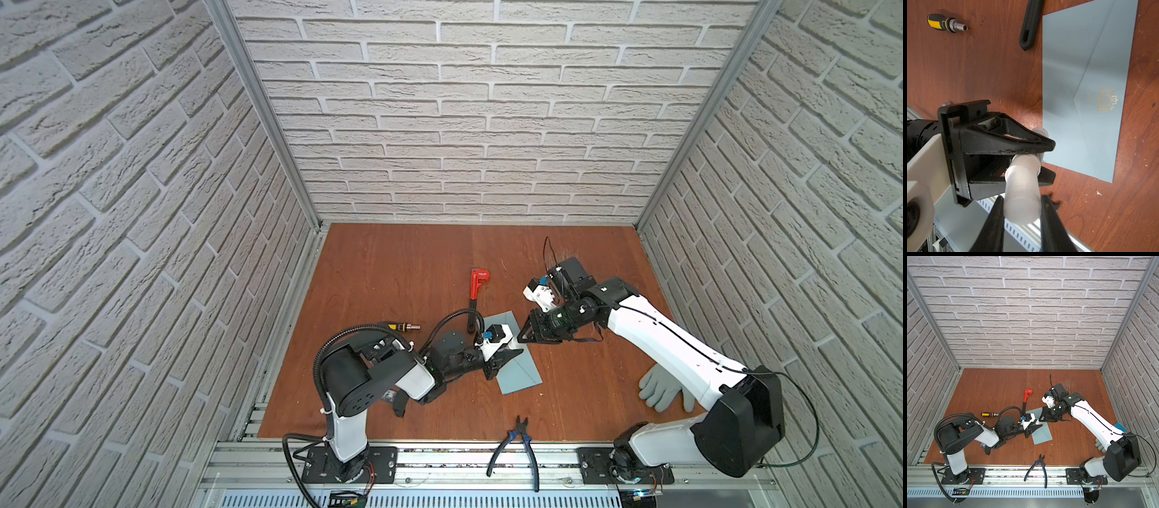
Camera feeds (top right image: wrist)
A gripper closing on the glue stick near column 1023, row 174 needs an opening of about 22 millimeters.
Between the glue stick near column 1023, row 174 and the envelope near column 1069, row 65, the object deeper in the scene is the envelope.
